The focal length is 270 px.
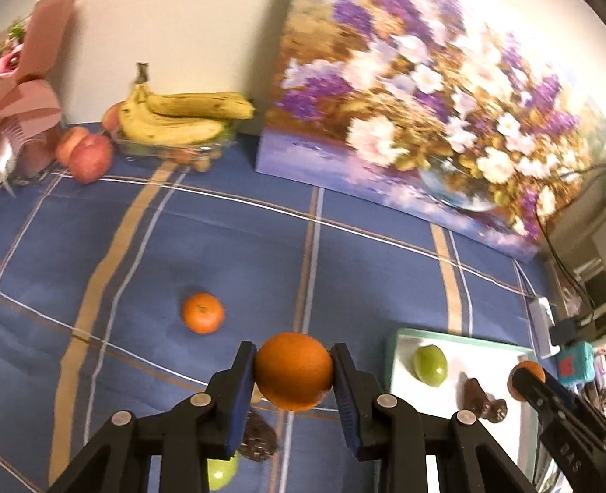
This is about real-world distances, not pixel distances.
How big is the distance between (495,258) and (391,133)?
317 millimetres

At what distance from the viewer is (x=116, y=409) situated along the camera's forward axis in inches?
6.80

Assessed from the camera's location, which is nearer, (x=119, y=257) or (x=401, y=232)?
(x=119, y=257)

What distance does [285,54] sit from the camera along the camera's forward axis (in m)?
0.271

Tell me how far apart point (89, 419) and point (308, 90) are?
443 mm

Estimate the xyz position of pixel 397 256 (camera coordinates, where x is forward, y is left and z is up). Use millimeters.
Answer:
(351, -128, -12)

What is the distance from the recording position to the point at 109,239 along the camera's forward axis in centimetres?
26.9

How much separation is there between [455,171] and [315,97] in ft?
0.750

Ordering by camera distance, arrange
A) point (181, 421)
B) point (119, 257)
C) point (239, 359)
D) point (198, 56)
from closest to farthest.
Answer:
point (181, 421)
point (239, 359)
point (119, 257)
point (198, 56)

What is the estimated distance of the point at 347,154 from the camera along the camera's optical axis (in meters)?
0.359

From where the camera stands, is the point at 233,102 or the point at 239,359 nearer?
the point at 239,359

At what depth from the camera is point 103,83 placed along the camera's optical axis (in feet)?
1.059

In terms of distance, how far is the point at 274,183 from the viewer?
1.245 ft

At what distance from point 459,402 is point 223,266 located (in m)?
0.333

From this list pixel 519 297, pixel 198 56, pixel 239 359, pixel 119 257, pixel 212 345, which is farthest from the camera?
pixel 519 297

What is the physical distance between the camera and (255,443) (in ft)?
0.563

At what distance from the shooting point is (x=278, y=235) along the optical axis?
32.4 cm

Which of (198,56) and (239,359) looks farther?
(198,56)

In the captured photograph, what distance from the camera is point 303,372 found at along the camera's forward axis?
0.312 feet

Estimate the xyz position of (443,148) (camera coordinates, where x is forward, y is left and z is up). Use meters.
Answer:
(0.332, -0.202, 0.145)

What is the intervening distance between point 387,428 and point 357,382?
23 mm

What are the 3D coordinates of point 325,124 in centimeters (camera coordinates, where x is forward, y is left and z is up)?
(33.3, -3.1, 16.3)

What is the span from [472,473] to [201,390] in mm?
232
